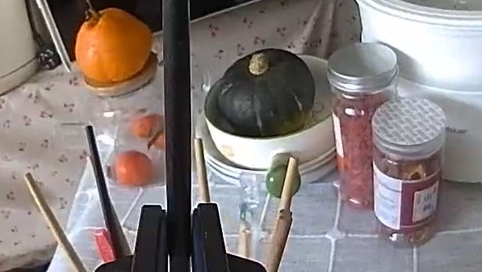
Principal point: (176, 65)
Operator: Taking the camera as the origin, where is the dark squash? Express it as x, y, z in centimeters along x right, y down, z forward.
Robot: (7.9, 0.2, 46.9)
